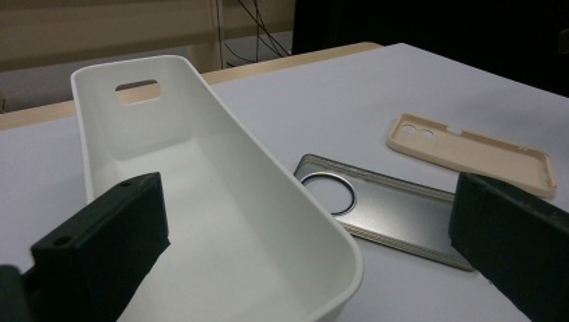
Input: Let me know whether the surface at (454,102) is farther from the camera than 80 cm.
1. Yes
2. No
Output: 2. No
Input: Let me know whether the surface at (495,244) is farther from the camera than 10 cm.
1. No
2. Yes
Output: 1. No
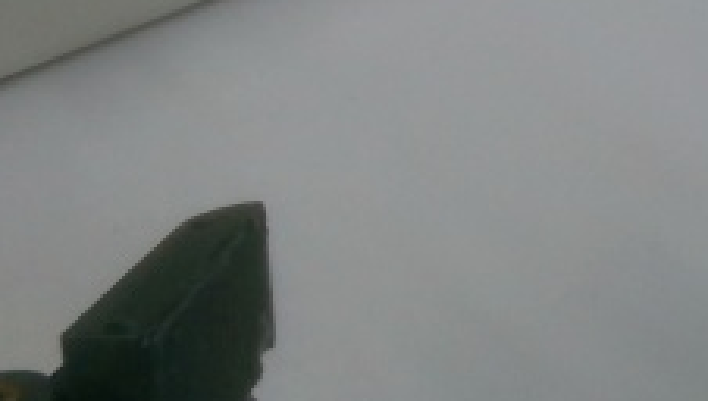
Input: Let me know whether the surface at (396,227) is farther from the camera than 50 cm.
1. No
2. Yes
Output: 1. No
Input: Let me know whether the surface at (396,7) is farther from the camera than 56 cm.
1. Yes
2. No
Output: 2. No
